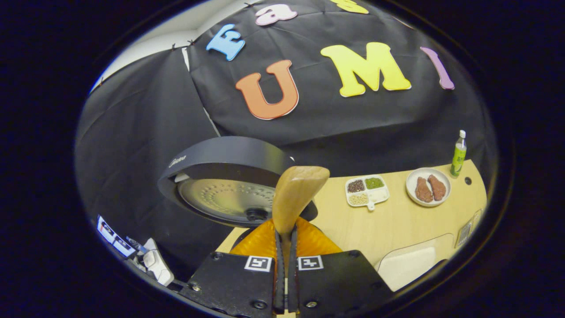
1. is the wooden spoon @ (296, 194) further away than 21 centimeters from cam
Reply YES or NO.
NO
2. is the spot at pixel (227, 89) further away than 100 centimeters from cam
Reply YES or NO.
NO
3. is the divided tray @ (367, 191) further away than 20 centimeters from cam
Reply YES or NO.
YES
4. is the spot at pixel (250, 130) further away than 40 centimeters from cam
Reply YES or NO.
YES
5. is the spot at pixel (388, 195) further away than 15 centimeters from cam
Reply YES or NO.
YES
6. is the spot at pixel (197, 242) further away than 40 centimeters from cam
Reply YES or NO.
YES
